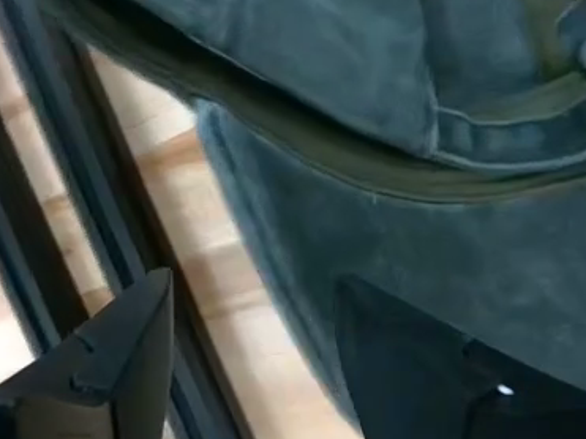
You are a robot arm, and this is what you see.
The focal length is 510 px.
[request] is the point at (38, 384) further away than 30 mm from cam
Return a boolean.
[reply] true
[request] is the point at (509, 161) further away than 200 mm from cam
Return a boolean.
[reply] false
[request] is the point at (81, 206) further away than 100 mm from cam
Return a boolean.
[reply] true
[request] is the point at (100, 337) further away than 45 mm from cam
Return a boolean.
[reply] true
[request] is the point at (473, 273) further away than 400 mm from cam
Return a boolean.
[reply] false
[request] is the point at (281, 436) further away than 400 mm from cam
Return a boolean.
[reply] false
